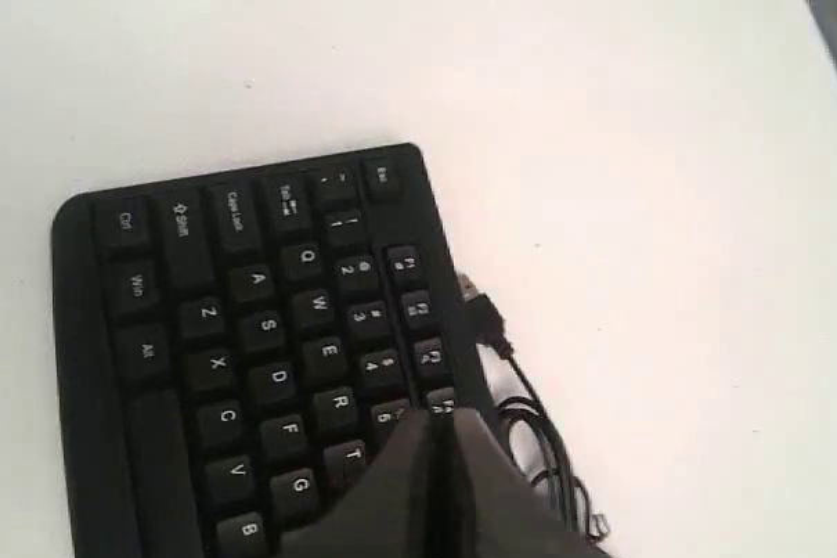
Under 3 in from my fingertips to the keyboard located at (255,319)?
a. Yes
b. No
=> b
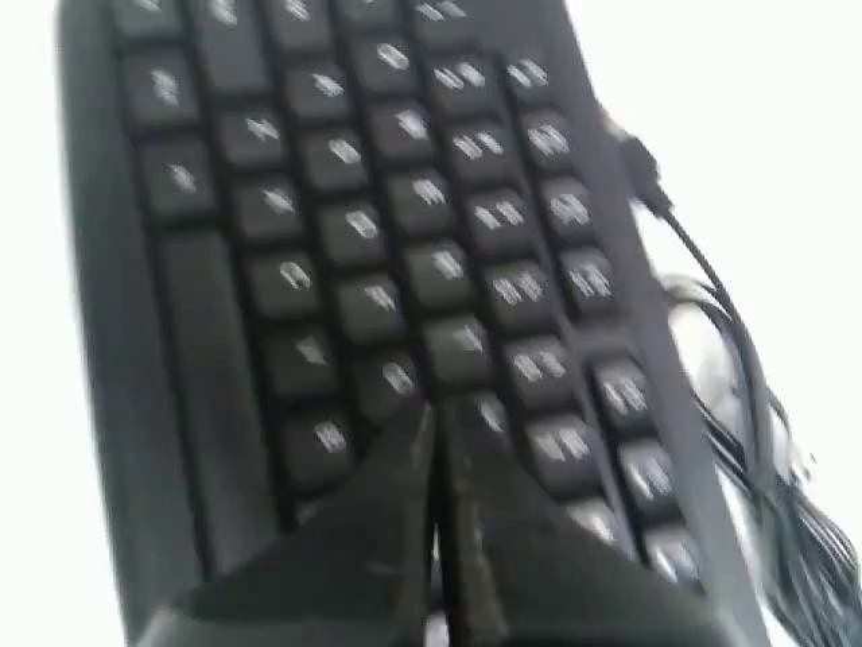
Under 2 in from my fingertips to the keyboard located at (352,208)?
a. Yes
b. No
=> b
